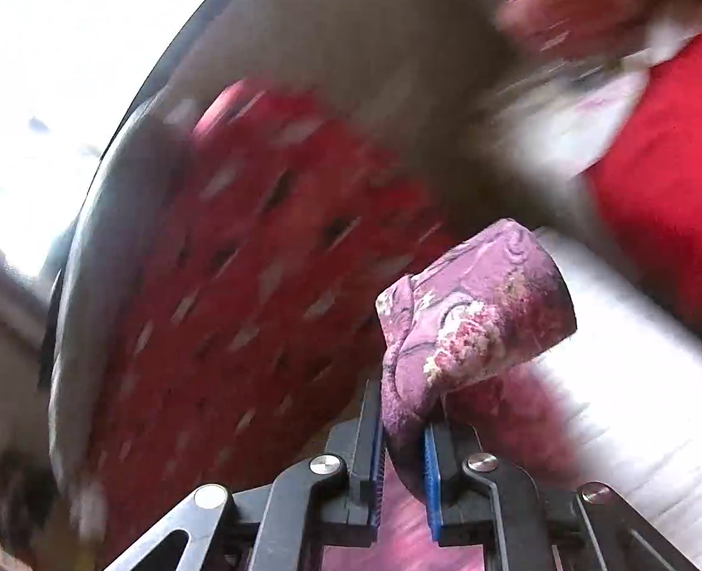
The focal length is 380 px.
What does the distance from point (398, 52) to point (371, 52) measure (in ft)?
0.15

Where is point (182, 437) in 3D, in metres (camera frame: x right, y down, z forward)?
(-0.263, 0.227, 0.505)

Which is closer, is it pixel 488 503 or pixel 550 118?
pixel 488 503

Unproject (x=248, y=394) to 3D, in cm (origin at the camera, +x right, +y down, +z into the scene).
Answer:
(-14.0, 14.5, 48.2)

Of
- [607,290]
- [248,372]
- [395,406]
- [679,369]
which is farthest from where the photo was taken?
[248,372]

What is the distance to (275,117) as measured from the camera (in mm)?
387

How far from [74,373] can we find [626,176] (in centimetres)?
71.8

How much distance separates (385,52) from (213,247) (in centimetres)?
43.0

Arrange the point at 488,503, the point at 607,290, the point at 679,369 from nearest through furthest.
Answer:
the point at 488,503, the point at 679,369, the point at 607,290

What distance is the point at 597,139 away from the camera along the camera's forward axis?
1.021ft

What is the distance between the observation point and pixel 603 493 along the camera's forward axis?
0.05 meters

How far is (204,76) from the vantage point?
537mm

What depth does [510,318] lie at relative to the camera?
9.5 cm

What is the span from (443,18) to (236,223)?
19.82 inches

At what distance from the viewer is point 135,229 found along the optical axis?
0.37 m

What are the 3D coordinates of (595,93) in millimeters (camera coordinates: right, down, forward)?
(273, -226, 327)

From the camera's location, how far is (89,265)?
13.87 inches

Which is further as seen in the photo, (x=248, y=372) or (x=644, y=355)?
(x=248, y=372)

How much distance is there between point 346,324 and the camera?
454mm

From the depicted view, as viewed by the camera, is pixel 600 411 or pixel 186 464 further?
pixel 186 464

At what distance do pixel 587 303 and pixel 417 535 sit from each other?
20.7 centimetres

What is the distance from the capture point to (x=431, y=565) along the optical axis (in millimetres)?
192

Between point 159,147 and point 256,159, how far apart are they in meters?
0.11
